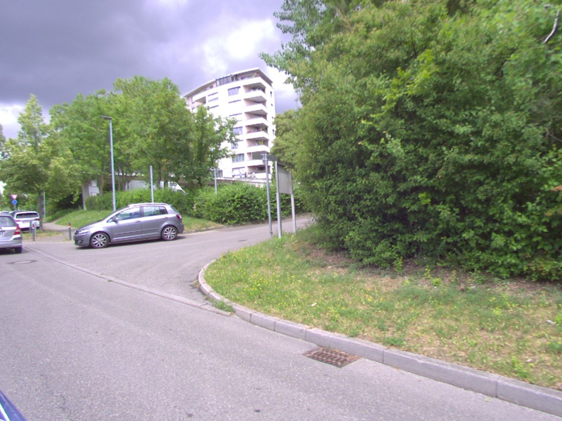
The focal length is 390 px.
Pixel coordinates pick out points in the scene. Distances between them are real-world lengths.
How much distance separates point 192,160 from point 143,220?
25.0 feet

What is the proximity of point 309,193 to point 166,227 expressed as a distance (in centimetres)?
1002

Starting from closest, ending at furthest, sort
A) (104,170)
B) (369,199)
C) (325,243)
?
(369,199) < (325,243) < (104,170)

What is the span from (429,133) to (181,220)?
42.1ft

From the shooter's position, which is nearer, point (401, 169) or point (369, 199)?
point (401, 169)

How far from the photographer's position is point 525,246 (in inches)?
196

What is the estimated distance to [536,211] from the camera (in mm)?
5103

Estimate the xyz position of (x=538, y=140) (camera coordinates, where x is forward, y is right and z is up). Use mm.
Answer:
(4480, 3096, 812)

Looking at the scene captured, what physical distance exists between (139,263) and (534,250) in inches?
390

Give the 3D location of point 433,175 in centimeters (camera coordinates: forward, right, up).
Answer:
(544, 220, 48)

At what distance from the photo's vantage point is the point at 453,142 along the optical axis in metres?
5.20

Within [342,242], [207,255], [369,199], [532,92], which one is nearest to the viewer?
[532,92]

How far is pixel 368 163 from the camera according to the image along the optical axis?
6385 mm

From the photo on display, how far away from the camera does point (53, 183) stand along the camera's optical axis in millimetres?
23543

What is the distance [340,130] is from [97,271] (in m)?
7.23

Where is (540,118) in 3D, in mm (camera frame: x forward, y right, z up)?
(4419, 3087, 1061)

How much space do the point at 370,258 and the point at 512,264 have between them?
2336 mm

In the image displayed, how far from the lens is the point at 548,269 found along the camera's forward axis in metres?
4.76

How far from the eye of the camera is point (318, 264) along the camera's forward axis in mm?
7486

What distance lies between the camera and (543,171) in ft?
15.2

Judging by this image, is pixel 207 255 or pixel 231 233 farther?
pixel 231 233

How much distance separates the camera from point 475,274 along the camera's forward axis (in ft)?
18.4

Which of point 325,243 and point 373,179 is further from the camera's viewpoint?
point 325,243
